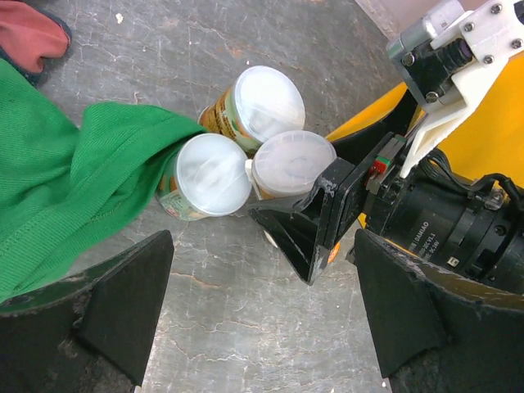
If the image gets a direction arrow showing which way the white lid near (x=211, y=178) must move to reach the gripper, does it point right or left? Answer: right
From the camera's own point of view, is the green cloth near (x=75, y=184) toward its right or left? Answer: left
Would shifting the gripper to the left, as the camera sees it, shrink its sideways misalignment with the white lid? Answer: yes
